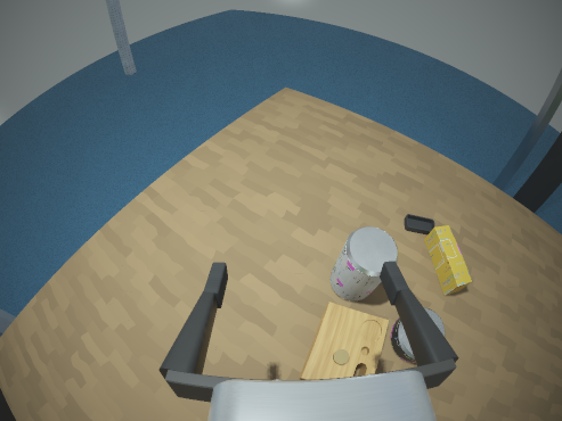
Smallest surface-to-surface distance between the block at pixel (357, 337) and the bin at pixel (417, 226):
19.4 cm
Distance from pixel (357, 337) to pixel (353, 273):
9.6 cm
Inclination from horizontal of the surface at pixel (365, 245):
0 deg
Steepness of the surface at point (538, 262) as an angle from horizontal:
0 deg
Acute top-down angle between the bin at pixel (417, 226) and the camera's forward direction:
80 deg
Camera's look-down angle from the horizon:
54 deg
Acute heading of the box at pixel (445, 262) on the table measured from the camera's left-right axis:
84 deg
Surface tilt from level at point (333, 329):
0 deg
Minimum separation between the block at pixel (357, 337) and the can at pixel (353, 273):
2.1 cm
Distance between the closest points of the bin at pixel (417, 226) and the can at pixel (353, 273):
12.1 cm
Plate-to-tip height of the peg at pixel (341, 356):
0.7 cm
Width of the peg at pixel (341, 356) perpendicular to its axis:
2.1 cm
